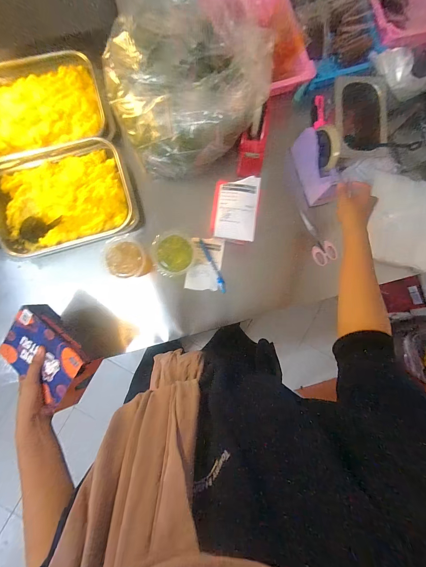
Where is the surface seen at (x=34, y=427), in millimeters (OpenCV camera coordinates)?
(-287, 231, 404)

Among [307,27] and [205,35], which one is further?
[307,27]

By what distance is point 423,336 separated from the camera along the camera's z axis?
1079mm

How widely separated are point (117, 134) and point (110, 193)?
15.5 cm

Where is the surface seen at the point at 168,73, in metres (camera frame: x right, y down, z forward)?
(-0.086, -0.401, 0.482)

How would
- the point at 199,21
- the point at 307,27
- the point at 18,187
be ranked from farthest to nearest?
the point at 307,27
the point at 18,187
the point at 199,21

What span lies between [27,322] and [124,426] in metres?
0.334

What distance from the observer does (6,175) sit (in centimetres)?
52.9

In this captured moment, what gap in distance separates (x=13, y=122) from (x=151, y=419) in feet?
2.088

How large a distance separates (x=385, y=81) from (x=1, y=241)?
86.5 centimetres

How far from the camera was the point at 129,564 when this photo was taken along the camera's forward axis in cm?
14.5

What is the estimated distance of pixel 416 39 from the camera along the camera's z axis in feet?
1.841

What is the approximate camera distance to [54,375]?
1.453 feet

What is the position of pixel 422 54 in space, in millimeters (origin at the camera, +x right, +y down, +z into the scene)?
(472, -516, 567)

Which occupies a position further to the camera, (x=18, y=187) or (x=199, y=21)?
(x=18, y=187)

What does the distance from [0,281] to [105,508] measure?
2.575 feet

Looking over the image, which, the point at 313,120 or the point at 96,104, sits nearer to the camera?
the point at 96,104

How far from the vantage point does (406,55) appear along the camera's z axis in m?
0.507

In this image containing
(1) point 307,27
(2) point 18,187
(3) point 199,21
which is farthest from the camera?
(1) point 307,27

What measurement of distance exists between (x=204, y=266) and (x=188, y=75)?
1.268 ft

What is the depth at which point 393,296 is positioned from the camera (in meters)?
1.280

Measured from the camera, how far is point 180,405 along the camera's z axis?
0.282 m

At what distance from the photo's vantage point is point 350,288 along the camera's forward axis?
0.420 m
